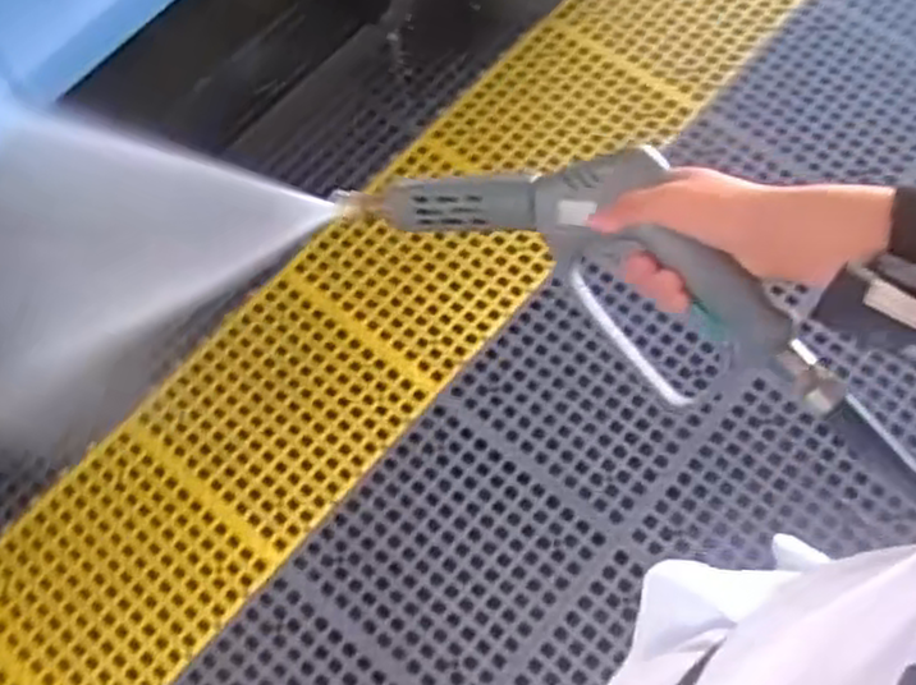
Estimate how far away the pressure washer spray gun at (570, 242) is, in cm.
65.3
